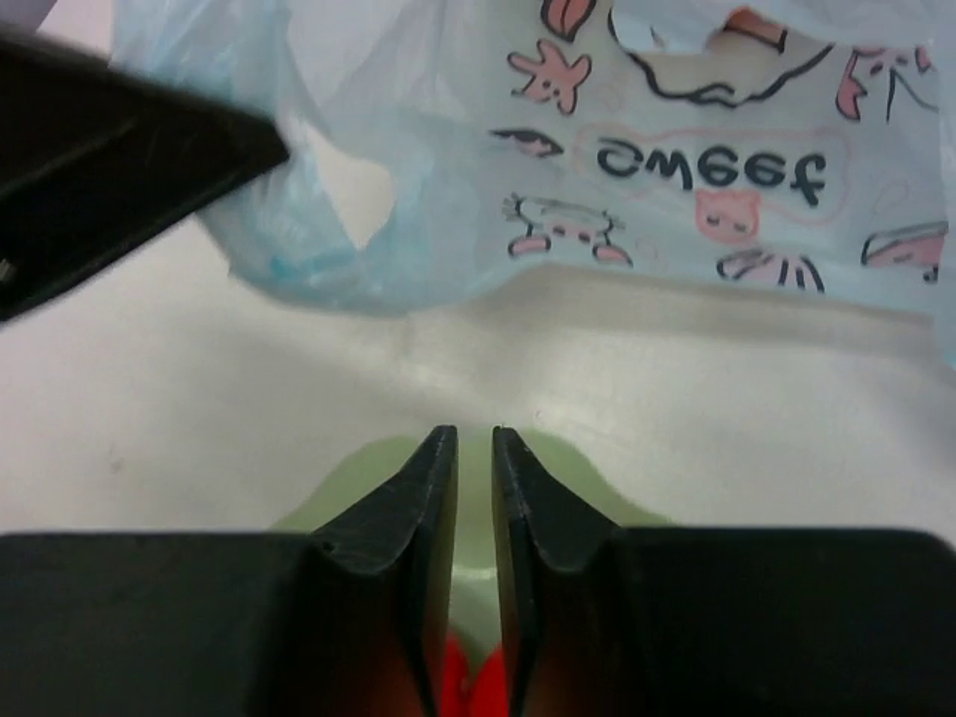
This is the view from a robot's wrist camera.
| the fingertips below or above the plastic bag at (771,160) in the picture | Below |
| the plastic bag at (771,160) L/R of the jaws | Right |
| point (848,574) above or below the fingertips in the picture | Below |
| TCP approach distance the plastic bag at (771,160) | 208 millimeters |
